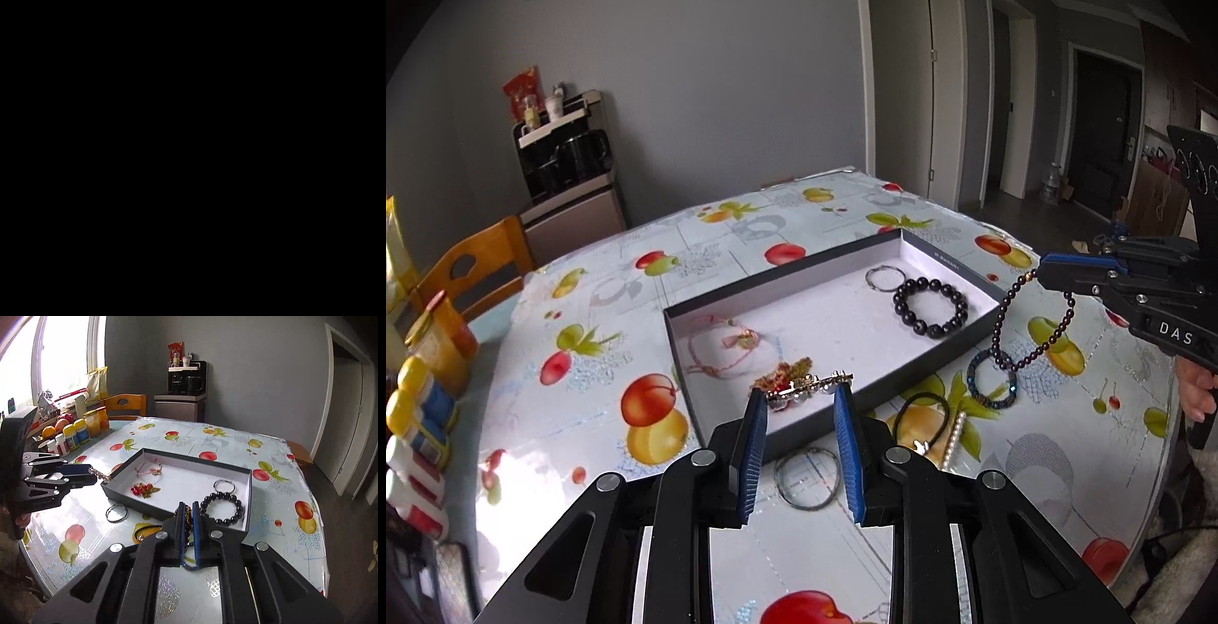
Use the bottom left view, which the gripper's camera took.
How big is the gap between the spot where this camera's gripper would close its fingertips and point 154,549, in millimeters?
69

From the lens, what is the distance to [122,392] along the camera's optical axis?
3.647 ft

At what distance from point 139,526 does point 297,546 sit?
302 mm

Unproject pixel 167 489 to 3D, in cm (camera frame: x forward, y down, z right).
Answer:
(31.6, 3.8, -4.3)

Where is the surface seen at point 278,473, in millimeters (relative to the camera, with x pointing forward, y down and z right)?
(367, 8, 268)

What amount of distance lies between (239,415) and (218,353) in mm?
670

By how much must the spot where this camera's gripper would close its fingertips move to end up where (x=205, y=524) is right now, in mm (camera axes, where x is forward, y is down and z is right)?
(-43, -4, 10)

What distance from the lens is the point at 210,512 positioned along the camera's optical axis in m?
0.27

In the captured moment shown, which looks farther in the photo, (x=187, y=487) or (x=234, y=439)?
(x=234, y=439)

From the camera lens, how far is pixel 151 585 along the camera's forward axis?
0.04 metres

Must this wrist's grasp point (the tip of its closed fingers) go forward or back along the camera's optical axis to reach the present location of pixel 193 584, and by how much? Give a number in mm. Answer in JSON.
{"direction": "forward", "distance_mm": 31}

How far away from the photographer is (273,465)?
401 mm

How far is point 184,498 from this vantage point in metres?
0.29

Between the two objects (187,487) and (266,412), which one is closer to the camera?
(187,487)

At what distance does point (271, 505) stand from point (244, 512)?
3.11 inches

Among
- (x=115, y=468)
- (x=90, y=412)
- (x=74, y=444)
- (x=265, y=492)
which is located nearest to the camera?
(x=265, y=492)

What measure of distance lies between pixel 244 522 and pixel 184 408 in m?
1.08

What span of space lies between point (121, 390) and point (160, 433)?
92.4cm

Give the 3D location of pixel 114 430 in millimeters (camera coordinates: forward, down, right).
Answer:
(640, -204, -361)

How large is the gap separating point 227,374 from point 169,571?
1.48 metres

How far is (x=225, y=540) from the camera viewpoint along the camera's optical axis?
2.67 inches

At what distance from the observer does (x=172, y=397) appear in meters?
1.10

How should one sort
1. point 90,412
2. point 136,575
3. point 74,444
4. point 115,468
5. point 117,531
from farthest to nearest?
point 90,412, point 74,444, point 115,468, point 117,531, point 136,575

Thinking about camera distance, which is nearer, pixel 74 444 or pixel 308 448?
pixel 74 444

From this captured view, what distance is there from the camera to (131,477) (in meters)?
0.35

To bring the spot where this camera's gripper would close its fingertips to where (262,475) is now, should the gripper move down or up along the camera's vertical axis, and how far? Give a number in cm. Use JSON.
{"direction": "up", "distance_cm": 2.5}

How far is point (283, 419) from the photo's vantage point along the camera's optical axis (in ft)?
3.77
